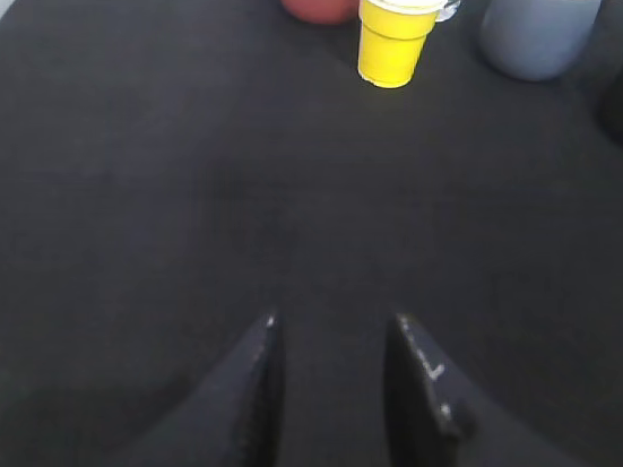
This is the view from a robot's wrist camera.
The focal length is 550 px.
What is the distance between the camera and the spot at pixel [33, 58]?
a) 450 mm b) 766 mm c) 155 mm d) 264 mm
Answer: a) 450 mm
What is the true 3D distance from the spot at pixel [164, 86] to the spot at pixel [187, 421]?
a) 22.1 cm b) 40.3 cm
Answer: b) 40.3 cm
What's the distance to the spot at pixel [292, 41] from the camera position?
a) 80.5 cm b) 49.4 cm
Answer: b) 49.4 cm
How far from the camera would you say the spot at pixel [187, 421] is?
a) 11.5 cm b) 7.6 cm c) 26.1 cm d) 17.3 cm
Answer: b) 7.6 cm
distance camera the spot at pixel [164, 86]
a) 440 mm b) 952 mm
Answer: a) 440 mm
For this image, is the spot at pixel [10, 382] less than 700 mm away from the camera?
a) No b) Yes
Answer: b) Yes
